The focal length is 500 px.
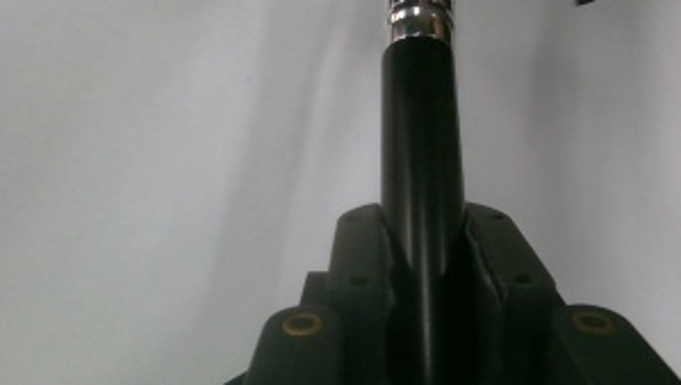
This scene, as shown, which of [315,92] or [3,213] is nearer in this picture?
[3,213]

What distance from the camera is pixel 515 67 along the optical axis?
0.193 meters

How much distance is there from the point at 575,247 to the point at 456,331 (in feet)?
0.342

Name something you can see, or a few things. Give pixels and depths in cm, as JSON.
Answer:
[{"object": "black handle", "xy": [420, 146], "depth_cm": 9.1}]

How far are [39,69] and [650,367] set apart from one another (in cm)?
19.0

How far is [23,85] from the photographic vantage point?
170 mm

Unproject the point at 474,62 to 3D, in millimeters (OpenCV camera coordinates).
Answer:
(52, -50, 191)

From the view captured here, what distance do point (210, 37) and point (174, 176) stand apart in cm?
5.6

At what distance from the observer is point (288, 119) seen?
0.174 meters

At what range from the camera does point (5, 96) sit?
0.550 feet

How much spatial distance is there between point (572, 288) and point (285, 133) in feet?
0.360

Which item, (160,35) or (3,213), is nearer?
(3,213)

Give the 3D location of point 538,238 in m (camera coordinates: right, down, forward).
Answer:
(0.068, 0.016, 0.165)

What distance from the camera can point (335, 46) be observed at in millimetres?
188

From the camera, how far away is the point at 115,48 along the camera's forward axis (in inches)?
7.03

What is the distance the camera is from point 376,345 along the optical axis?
74 millimetres

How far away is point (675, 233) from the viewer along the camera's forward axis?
6.69 inches

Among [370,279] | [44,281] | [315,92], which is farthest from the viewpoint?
[315,92]
